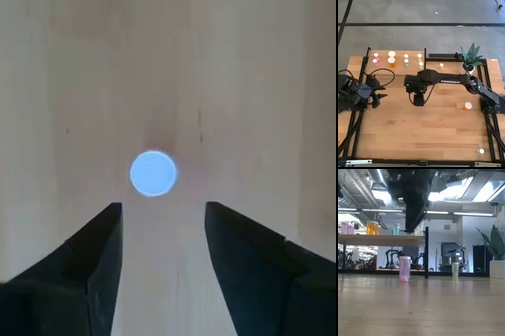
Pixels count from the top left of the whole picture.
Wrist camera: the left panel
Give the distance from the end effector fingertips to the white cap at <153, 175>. 67 millimetres
